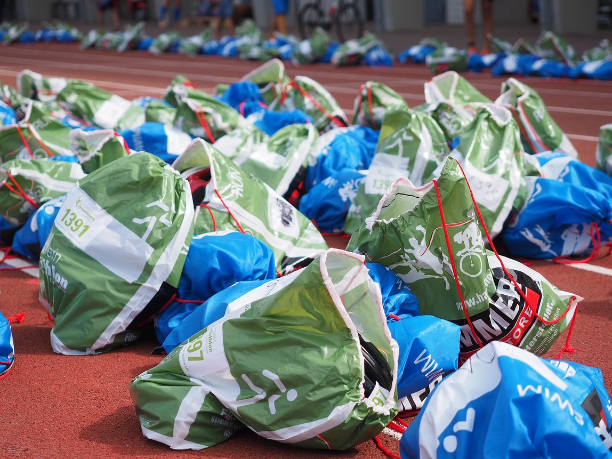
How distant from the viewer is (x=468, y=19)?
1281 cm

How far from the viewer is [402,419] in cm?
276

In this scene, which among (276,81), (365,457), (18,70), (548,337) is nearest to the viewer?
(365,457)

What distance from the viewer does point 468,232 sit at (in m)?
2.92

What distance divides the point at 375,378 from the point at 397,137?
243cm

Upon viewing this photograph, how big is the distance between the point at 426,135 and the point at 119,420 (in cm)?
271

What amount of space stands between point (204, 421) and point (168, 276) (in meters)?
0.85

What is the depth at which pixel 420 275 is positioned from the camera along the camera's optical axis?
10.1ft

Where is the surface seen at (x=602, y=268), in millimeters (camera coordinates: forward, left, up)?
(4345, -1746, -230)

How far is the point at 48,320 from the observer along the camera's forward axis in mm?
3776

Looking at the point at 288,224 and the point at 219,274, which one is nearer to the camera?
the point at 219,274

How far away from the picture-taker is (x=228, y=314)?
2634mm

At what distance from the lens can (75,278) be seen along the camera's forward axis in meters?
3.19

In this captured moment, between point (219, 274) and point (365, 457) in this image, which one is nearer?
point (365, 457)

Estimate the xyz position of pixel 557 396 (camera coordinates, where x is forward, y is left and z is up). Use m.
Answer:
(2.06, -0.71, -0.47)

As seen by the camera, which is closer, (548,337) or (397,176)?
(548,337)

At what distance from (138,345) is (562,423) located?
2051 mm

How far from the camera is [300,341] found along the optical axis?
242 cm

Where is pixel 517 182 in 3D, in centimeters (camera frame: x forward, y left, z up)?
(431, -124, 27)

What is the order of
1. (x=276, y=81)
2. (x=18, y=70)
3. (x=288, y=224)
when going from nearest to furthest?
1. (x=288, y=224)
2. (x=276, y=81)
3. (x=18, y=70)

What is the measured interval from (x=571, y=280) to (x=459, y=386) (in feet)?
7.33

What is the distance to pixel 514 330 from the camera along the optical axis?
2.97 m

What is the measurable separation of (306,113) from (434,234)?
344 cm
